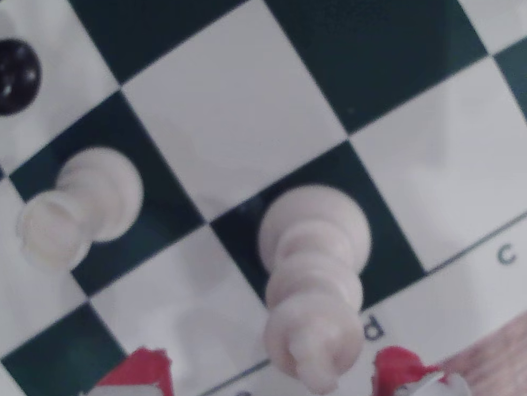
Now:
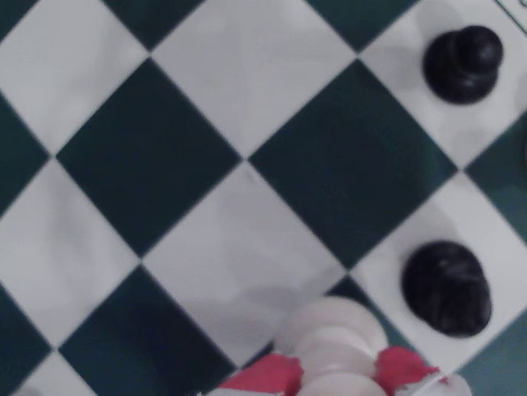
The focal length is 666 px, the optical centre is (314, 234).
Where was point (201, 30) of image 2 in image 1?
out of view
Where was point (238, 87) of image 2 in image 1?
out of view
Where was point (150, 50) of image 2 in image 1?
out of view
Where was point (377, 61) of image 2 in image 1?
out of view
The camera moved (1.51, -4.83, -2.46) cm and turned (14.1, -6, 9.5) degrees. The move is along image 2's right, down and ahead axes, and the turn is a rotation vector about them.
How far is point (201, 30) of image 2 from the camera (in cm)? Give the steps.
In image 1: out of view, so can't triangulate
Depth by eye ≈ 15.6 cm
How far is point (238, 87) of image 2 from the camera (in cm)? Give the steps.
In image 1: out of view, so can't triangulate
Depth by eye ≈ 15.7 cm
